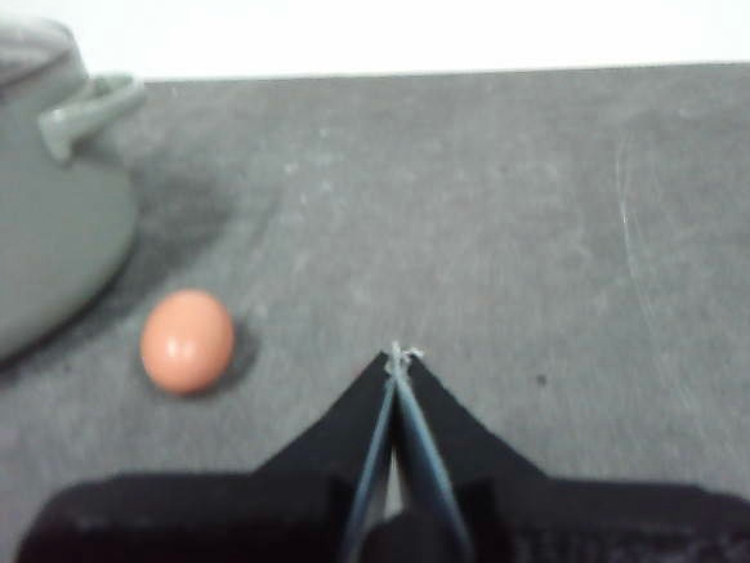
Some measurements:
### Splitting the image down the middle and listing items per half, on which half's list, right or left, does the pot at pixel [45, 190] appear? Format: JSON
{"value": "left"}

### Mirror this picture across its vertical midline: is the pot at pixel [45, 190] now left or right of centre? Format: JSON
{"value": "right"}

